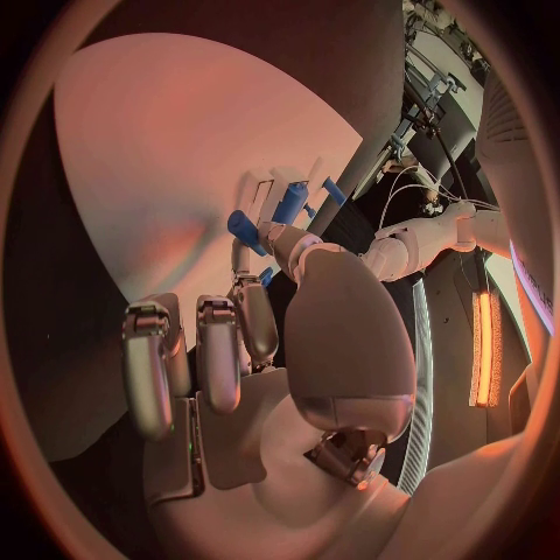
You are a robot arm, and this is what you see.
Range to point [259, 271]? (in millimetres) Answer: approximately 329 millimetres
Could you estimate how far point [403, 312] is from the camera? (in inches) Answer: approximately 67.9 inches
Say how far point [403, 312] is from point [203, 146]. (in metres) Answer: approximately 2.464 metres
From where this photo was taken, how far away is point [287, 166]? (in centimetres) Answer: approximately 14.5 centimetres
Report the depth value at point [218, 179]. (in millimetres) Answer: approximately 96 millimetres
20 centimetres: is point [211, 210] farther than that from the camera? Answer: no
